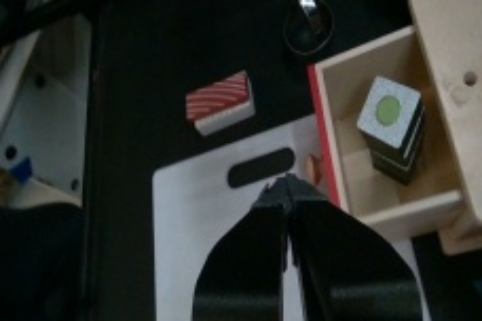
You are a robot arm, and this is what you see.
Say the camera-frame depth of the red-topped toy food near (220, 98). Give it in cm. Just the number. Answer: 38.9
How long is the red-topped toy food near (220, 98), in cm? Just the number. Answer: 8.1
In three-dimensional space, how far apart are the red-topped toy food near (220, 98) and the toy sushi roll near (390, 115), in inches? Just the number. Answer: 7.8
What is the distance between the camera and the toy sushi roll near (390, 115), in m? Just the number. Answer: 0.263
